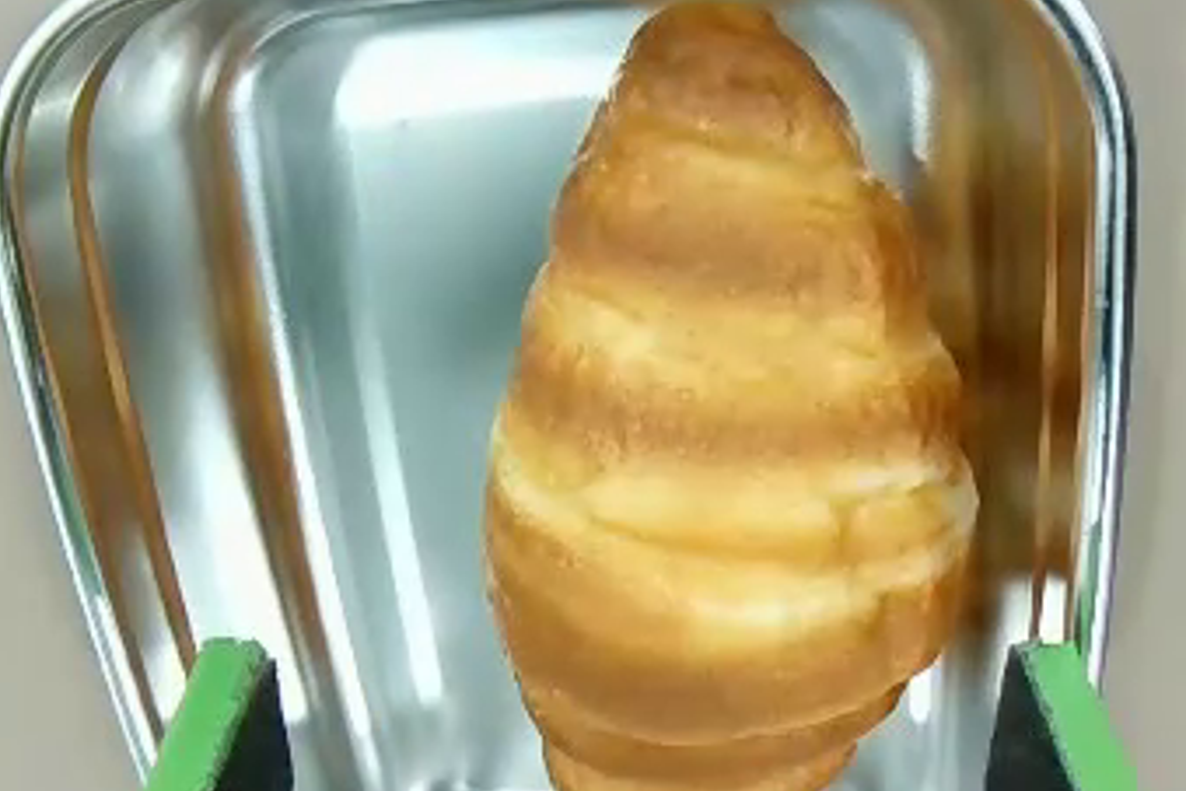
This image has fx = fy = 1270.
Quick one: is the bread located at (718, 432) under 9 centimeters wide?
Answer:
yes
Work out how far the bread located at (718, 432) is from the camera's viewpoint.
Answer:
That's 151 millimeters.
